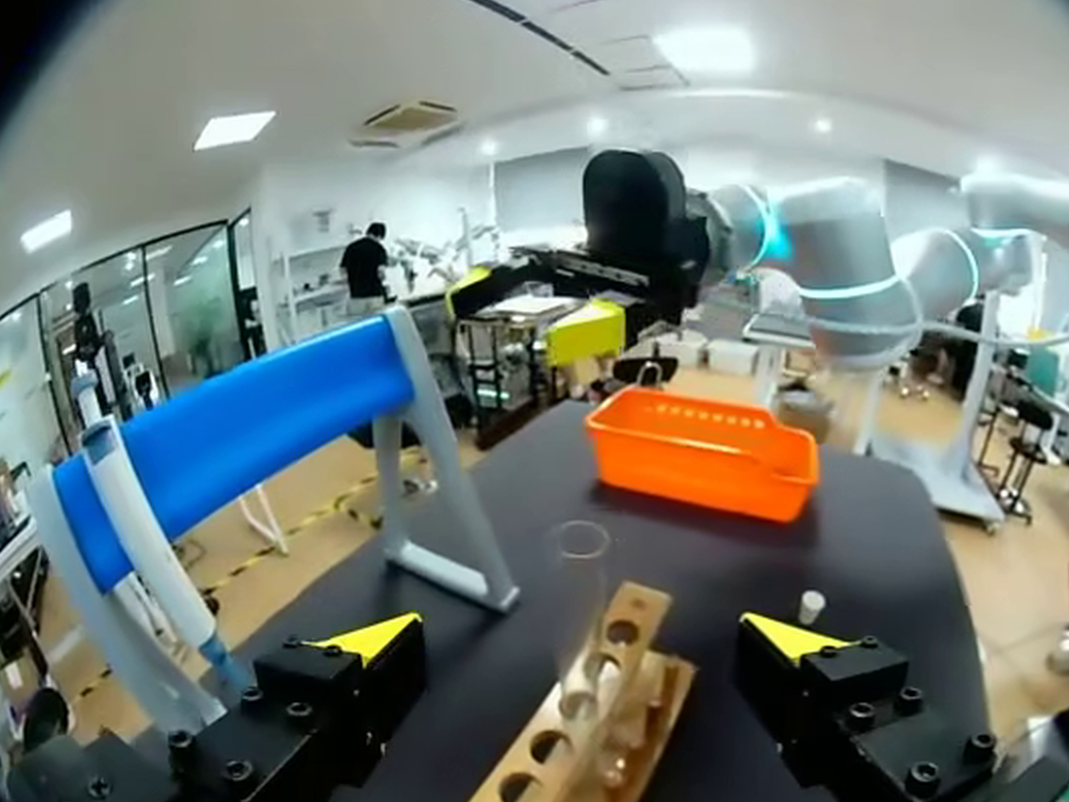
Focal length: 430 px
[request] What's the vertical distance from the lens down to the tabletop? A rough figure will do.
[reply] 30 cm.
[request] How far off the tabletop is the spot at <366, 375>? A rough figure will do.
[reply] 23 cm.
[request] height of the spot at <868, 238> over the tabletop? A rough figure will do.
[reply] 34 cm.
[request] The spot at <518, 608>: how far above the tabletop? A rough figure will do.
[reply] 0 cm.
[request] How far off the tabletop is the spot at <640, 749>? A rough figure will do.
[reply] 2 cm.
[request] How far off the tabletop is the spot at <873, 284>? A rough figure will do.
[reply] 30 cm.
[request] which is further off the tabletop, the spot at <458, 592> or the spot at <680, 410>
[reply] The spot at <680, 410>.
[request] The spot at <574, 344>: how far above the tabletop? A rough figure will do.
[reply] 26 cm.
